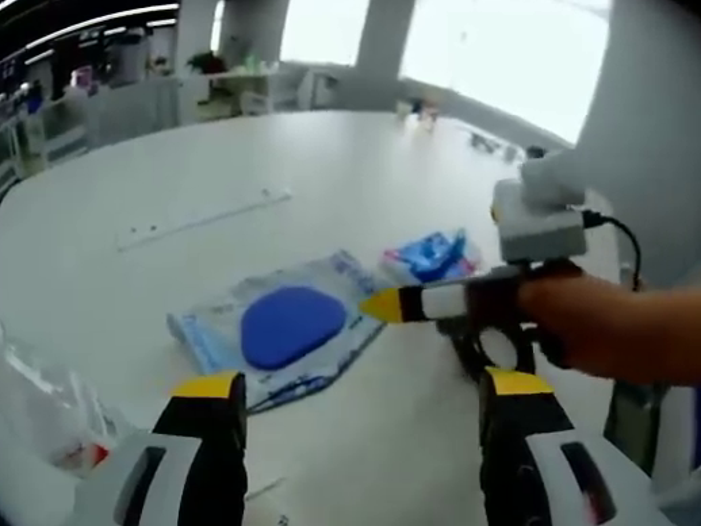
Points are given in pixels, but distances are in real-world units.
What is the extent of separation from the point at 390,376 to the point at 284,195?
34.5 cm

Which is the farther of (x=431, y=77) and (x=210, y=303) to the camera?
(x=431, y=77)

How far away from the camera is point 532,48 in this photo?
1379 mm

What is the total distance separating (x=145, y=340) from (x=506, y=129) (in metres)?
2.47

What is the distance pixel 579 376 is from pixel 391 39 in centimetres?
304.9

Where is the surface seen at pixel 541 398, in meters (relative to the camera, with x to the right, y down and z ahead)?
(0.066, 0.048, 0.076)

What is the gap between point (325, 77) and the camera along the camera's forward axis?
2398mm

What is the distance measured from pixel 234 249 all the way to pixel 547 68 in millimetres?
2381

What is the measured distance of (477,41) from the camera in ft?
5.49

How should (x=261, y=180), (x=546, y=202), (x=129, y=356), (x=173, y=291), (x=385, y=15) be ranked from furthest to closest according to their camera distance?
(x=385, y=15) > (x=261, y=180) > (x=173, y=291) > (x=129, y=356) > (x=546, y=202)

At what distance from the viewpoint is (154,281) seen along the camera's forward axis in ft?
0.91

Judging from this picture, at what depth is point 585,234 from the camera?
143 mm

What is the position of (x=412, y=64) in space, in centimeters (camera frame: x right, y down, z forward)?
(57.8, -187.9, 220.5)

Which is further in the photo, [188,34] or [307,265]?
[188,34]

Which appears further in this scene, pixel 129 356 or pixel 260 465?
pixel 129 356

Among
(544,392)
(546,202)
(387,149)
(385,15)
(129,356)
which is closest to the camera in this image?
(544,392)

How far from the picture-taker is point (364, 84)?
8.753 ft

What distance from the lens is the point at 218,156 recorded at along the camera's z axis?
568 millimetres

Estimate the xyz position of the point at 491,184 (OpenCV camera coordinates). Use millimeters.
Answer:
(402, -221, 725)

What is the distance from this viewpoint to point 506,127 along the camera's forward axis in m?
1.86

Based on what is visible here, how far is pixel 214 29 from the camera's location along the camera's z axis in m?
3.48

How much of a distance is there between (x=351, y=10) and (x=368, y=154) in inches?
120.40

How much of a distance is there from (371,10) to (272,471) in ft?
11.36
